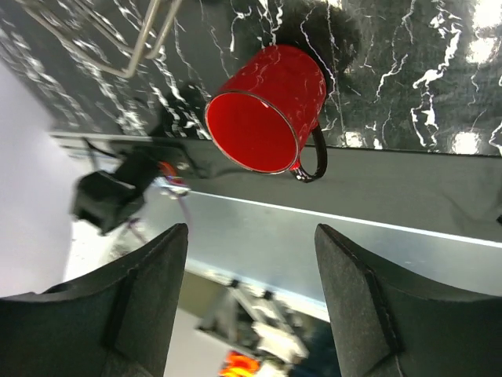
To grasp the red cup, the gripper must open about 98 millimetres.
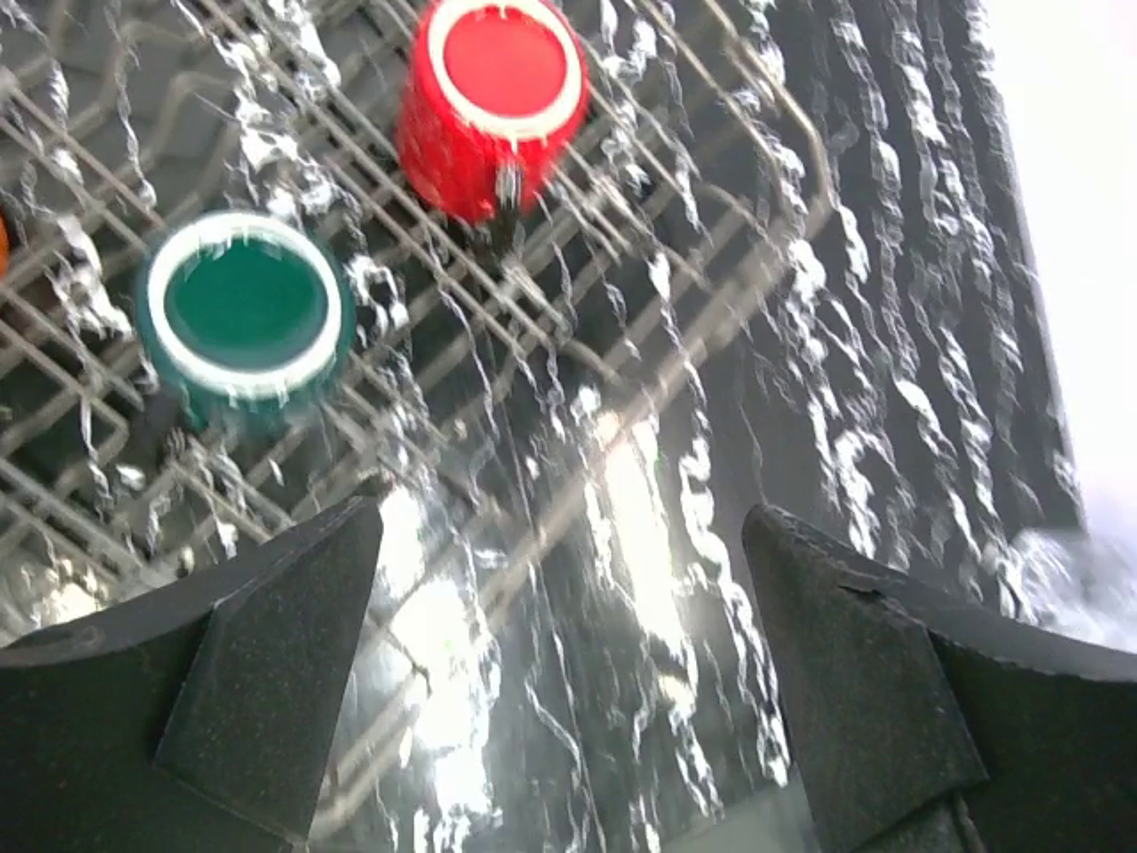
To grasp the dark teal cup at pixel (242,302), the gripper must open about 80 millimetres.
